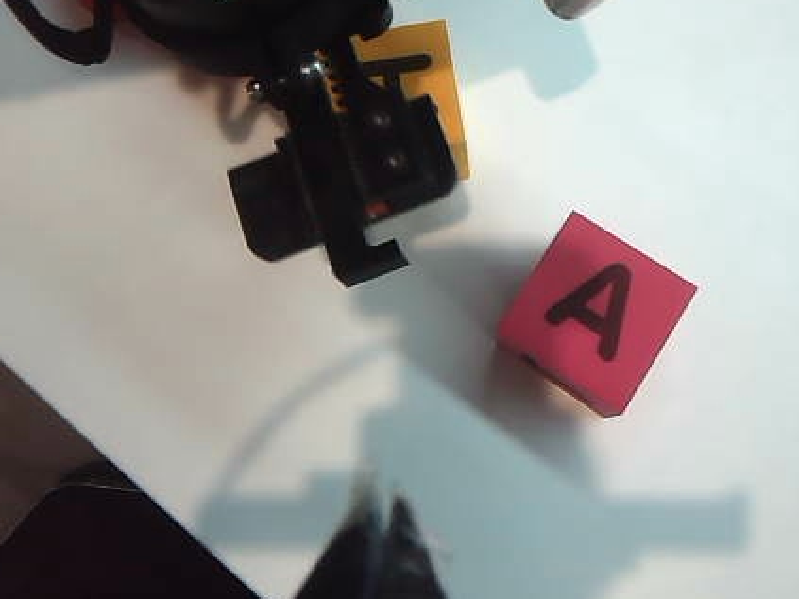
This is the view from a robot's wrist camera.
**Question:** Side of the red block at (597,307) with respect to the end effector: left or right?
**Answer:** right

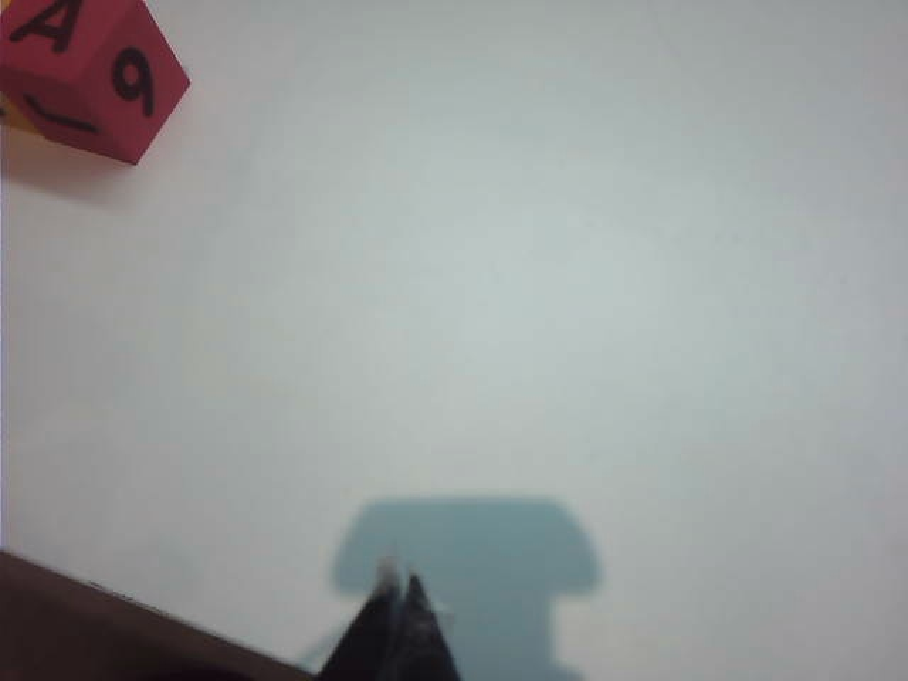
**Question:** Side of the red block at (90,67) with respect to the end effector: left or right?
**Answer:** left

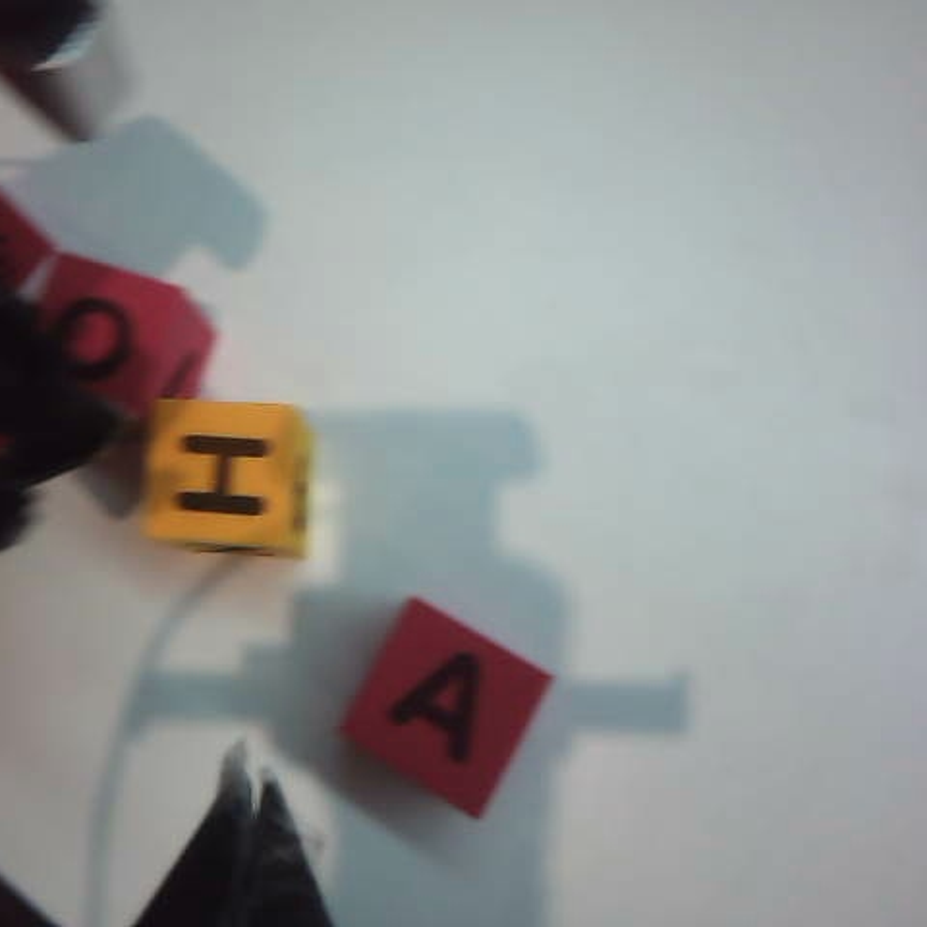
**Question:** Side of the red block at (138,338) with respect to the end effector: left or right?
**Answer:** left

